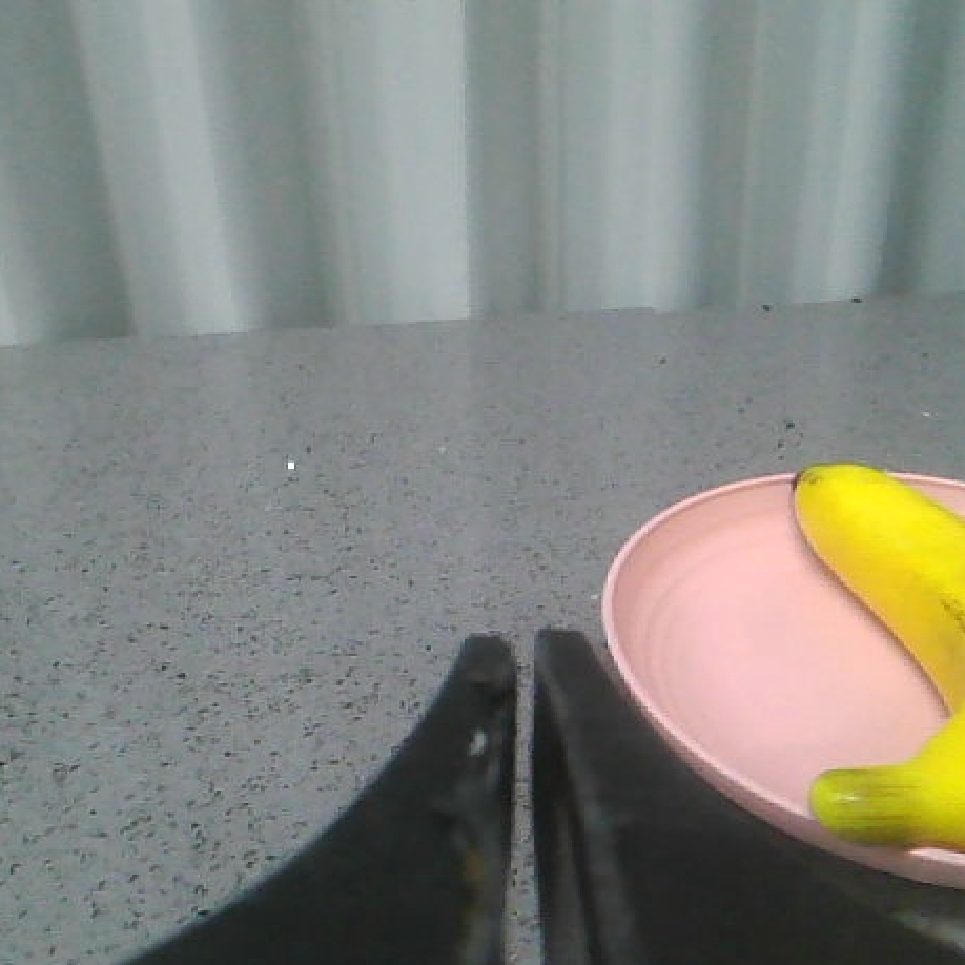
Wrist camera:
Question: Say right or left: where is the pink plate @ (726, 654) relative to the gripper jaws in the photo?
Answer: right

Question: Does 400 millimeters of forward motion overshoot the pink plate @ (726, 654), in terms of where the gripper's fingertips end up?
Answer: yep

